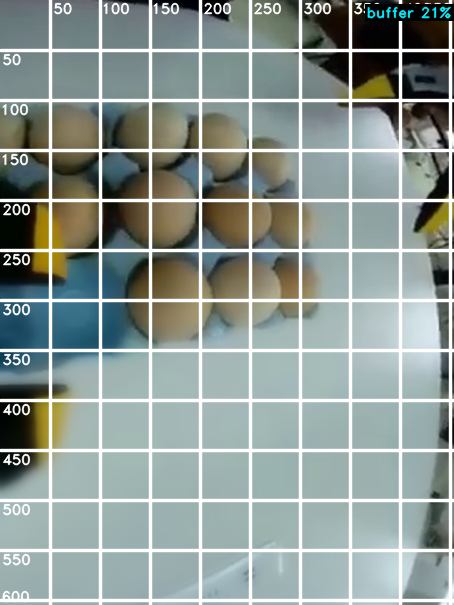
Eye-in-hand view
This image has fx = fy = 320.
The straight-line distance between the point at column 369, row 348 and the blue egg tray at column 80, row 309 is 29.5cm.
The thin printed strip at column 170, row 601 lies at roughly 15.7cm from the camera.
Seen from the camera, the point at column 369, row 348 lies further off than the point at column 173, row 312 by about 18.3cm.
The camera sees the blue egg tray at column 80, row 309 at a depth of 13.8cm.
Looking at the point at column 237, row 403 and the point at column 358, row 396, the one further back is the point at column 358, row 396.
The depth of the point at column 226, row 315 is 16.9cm.
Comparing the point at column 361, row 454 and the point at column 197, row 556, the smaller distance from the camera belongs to the point at column 197, row 556.
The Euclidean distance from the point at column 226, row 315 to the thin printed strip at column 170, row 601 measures 22.4cm.
